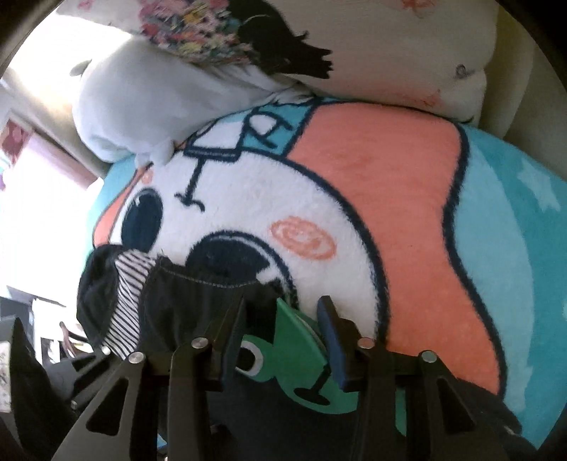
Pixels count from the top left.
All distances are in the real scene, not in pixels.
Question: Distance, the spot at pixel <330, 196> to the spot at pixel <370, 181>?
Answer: ~3.0 cm

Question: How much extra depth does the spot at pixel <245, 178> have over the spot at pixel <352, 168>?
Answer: ~3.3 cm

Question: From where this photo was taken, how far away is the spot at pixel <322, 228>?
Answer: ~13.7 cm

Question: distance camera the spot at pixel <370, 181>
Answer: ~13.5 cm

